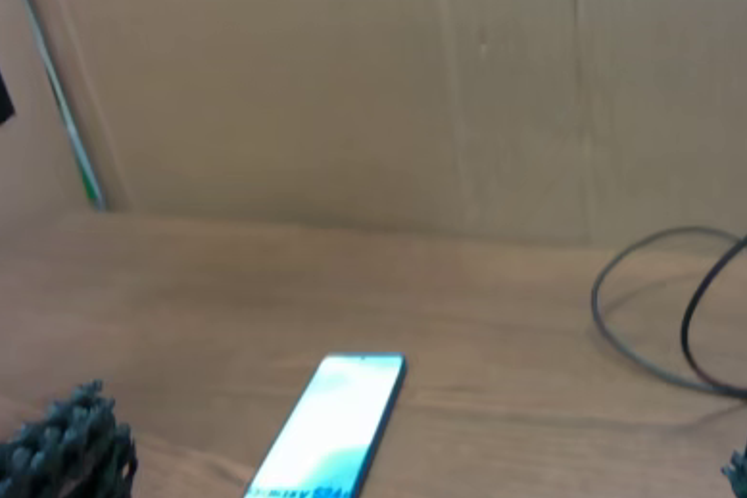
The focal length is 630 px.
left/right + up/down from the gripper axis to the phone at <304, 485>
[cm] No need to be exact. Left 9 cm; down 26 cm
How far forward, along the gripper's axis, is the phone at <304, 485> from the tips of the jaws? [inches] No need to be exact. Approx. 9 in
